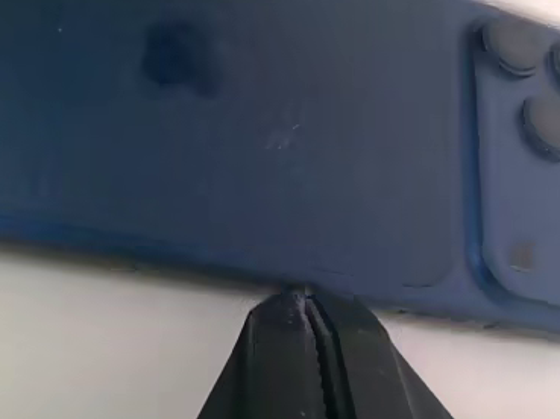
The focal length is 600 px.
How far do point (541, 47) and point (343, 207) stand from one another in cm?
7.0

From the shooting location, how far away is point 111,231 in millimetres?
96

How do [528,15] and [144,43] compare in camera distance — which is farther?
[528,15]

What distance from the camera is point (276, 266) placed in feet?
0.336

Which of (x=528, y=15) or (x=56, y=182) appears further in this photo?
(x=528, y=15)

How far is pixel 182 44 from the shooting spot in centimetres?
11.3

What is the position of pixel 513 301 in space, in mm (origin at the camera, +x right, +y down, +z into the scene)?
(48, 19, 124)

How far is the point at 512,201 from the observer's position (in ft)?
0.431

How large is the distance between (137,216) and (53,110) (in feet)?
0.076

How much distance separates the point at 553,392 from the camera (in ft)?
0.420

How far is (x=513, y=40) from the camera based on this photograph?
143 millimetres

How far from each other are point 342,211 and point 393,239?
0.037ft

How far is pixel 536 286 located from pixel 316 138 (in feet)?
0.182

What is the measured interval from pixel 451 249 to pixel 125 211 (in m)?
0.063

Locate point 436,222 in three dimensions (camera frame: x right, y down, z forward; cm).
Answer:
(3.0, 0.3, 11.9)

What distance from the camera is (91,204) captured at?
0.097 m

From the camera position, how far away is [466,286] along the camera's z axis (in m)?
0.117

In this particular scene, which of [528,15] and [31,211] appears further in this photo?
[528,15]

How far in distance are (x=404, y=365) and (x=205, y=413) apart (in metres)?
0.025

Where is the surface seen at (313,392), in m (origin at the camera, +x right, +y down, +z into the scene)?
(0.004, 0.020, 0.065)

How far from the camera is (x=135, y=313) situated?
0.099 m
